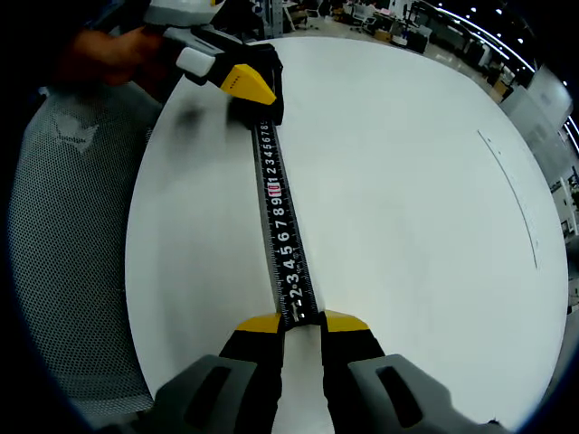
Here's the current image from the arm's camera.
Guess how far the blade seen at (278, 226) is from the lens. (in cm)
Approximately 13.8 cm.
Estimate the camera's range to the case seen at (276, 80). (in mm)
I'd say 148 mm.
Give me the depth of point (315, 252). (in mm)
Roughly 145 mm.
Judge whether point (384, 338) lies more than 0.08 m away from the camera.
Yes.
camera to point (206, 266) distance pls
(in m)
Somewhere near 0.140 m.
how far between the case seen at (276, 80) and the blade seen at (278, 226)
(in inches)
Estimated: 5.6 in.
